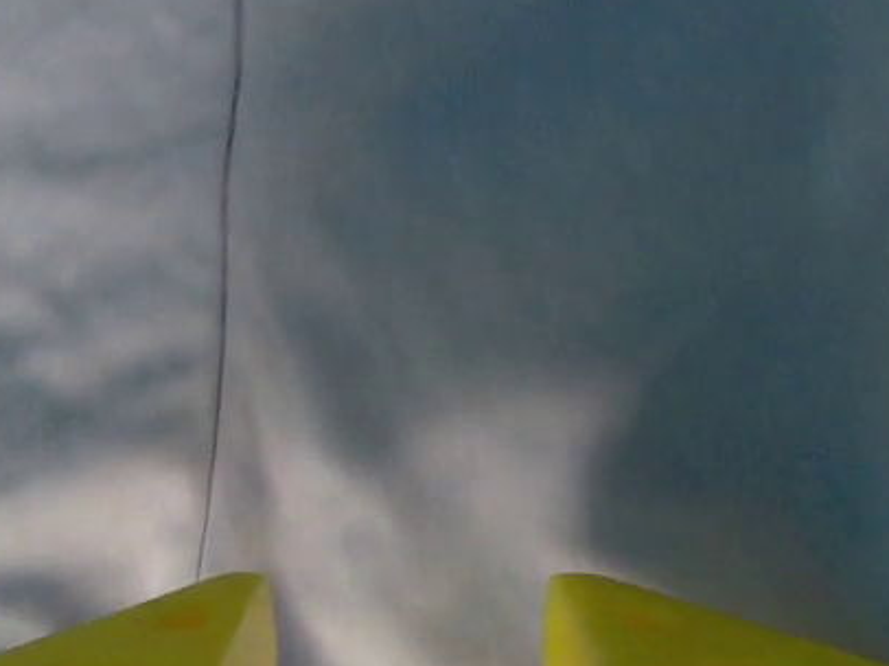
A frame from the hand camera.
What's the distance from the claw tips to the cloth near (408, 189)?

48 millimetres

